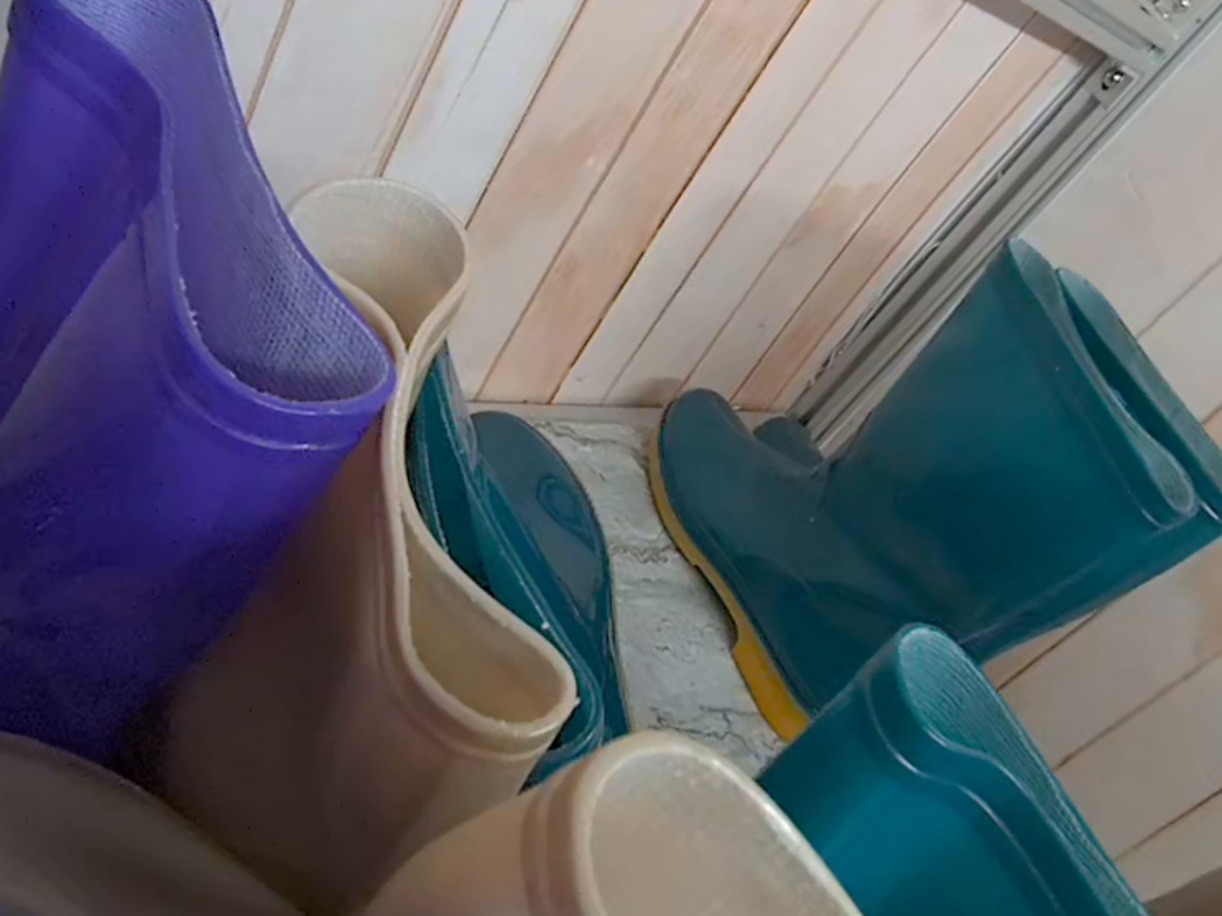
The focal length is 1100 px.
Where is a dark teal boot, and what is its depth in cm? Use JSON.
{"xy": [1025, 482], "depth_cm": 55.3}
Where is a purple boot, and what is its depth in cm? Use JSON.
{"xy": [71, 449], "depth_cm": 26.8}
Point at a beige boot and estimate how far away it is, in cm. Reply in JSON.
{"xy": [400, 722], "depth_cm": 23.5}
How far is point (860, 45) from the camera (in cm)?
65.3
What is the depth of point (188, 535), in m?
0.259
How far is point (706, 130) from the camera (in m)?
0.644
